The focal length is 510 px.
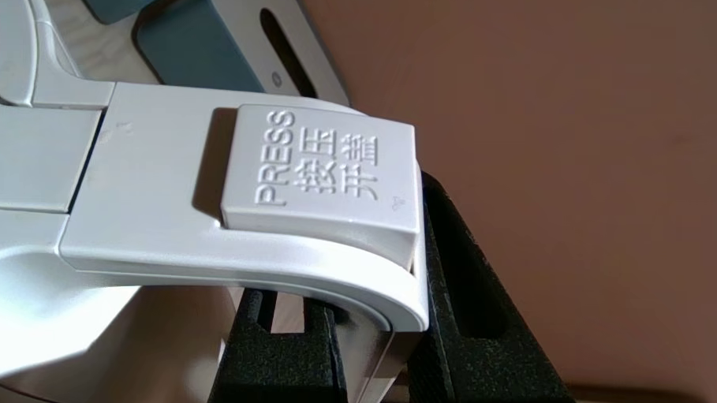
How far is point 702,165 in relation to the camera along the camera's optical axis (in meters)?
0.40

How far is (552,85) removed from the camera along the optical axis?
0.40m

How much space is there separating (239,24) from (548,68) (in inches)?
8.98

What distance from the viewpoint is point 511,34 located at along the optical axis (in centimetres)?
37.9

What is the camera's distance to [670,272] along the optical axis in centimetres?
48.2

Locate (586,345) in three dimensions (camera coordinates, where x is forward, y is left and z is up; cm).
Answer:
(59.0, -25.5, -16.2)

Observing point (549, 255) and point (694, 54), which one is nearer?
point (694, 54)

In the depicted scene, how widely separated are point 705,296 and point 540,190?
0.611 feet

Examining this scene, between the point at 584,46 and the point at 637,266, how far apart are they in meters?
0.23

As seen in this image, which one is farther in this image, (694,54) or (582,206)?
(582,206)

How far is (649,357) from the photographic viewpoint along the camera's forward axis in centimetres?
57.6

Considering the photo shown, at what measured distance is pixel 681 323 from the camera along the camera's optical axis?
52.2 cm

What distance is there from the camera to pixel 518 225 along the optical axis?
501 mm

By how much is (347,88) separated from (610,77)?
208mm

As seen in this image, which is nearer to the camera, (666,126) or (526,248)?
(666,126)

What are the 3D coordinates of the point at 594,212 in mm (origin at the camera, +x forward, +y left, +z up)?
(464, -207, -10)

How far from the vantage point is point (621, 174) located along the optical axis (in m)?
0.43

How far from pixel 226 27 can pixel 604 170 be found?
0.32 meters

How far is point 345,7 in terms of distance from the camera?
0.40 m

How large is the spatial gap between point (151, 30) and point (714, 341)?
585mm

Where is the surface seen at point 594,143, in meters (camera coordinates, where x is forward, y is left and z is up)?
(0.419, -0.188, 0.046)
